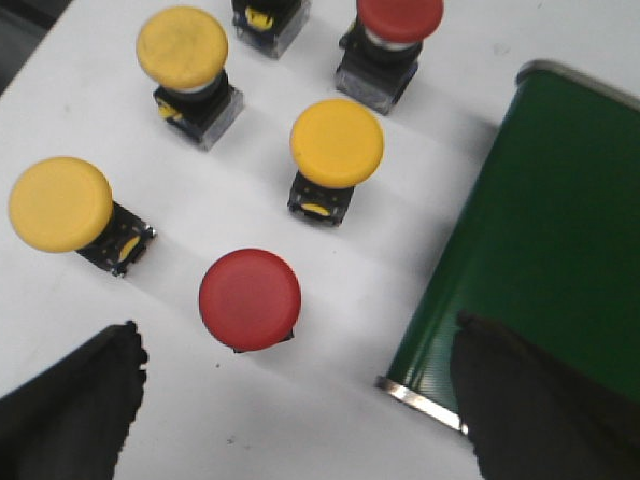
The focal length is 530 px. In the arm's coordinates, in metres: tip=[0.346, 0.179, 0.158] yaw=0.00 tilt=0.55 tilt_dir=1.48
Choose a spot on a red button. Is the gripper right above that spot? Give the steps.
Red button: at (249, 300)
Going straight down, the gripper lands at: (269, 360)
Gap right in the image ≈ -0.011 m
Gap up in the image ≈ 0.024 m
Image right, in the arm's axes = (cos(yaw), sin(yaw)) = (cos(0.00), sin(0.00)) = (1.000, 0.000)
Image up, in the arm's axes = (-sin(yaw), cos(yaw)) = (0.000, 1.000)
Move = gap right · image right + gap up · image up = -0.011 · (1.000, 0.000) + 0.024 · (0.000, 1.000) = (-0.011, 0.024) m
Target = tip + move = (0.346, 0.179) + (-0.011, 0.024) = (0.335, 0.203) m
Length of the move = √((-0.011)² + 0.024²) = 0.026 m
Lined up (within 0.02 m)? 0.026 ≥ 0.02, so no
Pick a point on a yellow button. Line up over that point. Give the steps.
Yellow button: at (60, 199)
Going straight down, the gripper lands at: (269, 360)
Gap right in the image ≈ -0.084 m
Gap up in the image ≈ 0.060 m
Image right, in the arm's axes = (cos(yaw), sin(yaw)) = (cos(0.00), sin(0.00)) = (1.000, 0.000)
Image up, in the arm's axes = (-sin(yaw), cos(yaw)) = (0.000, 1.000)
Move = gap right · image right + gap up · image up = -0.084 · (1.000, 0.000) + 0.060 · (0.000, 1.000) = (-0.084, 0.060) m
Target = tip + move = (0.346, 0.179) + (-0.084, 0.060) = (0.262, 0.239) m
Length of the move = √((-0.084)² + 0.060²) = 0.103 m
Already lined up (within 0.02 m)? 0.103 ≥ 0.02, so no
